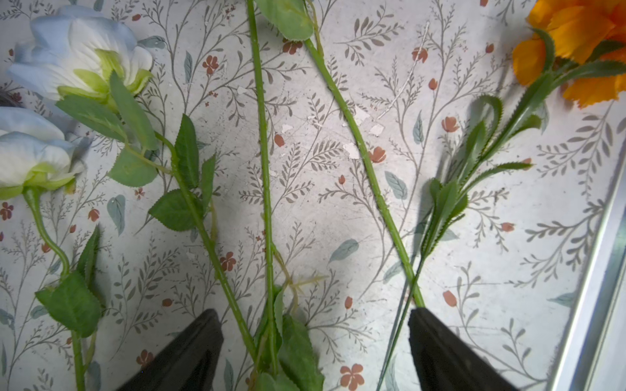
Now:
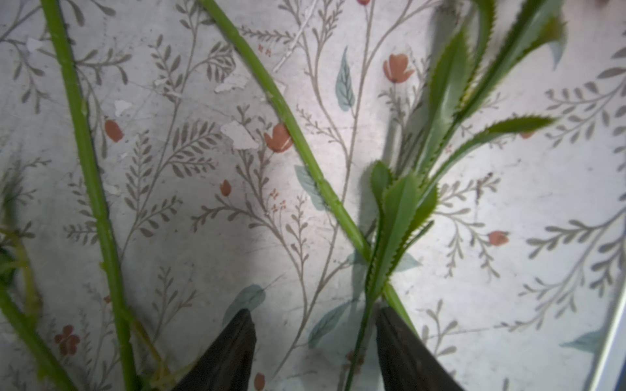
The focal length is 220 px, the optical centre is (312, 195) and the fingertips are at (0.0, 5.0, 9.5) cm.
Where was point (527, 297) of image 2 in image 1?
[525, 266]
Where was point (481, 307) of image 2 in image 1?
[496, 269]
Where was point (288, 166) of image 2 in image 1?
[381, 171]
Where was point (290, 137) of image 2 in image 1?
[384, 155]
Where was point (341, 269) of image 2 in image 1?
[408, 235]
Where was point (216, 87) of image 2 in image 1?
[343, 123]
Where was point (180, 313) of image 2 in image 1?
[303, 252]
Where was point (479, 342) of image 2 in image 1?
[494, 291]
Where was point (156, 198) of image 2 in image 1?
[298, 181]
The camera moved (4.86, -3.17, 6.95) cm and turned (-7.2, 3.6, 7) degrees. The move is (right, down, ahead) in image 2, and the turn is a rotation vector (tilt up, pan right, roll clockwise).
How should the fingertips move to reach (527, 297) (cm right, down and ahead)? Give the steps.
In image 1: (525, 266)
Lens distortion: small
Without the rotation = (525, 266) rotated by (7.2, -3.6, -7) degrees = (500, 210)
Shift in y = 210 - 297 = -87 px
Pixels from centre = 210 - 195 = 15 px
Depth = (focal length * move down - pixels from centre * move ahead) / shift = (220 * (-3.17) - 15 * 6.95) / (-87) = (-697.4 - 104.25) / (-87) = -801.65 / (-87) = 9.2 cm
Right of the camera ~ 9.0 cm
Down from the camera ~ 4.0 cm
From the fingertips = (right, down, depth) - fingertips = (9.0, 4.0, 9.2) - (0.0, 5.0, 9.5) = (9.0, -1.0, -0.3) cm
Between the fingers? no
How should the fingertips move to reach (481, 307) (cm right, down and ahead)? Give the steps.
In image 1: (496, 269)
Lens distortion: small
Without the rotation = (496, 269) rotated by (7.2, -3.6, -7) degrees = (475, 216)
Shift in y = 216 - 307 = -91 px
Pixels from centre = 216 - 195 = 21 px
Depth = (focal length * move down - pixels from centre * move ahead) / shift = (220 * (-3.17) - 21 * 6.95) / (-91) = (-697.4 - 145.95) / (-91) = -843.35 / (-91) = 9.3 cm
Right of the camera ~ 7.1 cm
Down from the camera ~ 4.4 cm
From the fingertips = (right, down, depth) - fingertips = (7.1, 4.4, 9.3) - (0.0, 5.0, 9.5) = (7.1, -0.6, -0.2) cm
Between the fingers? no
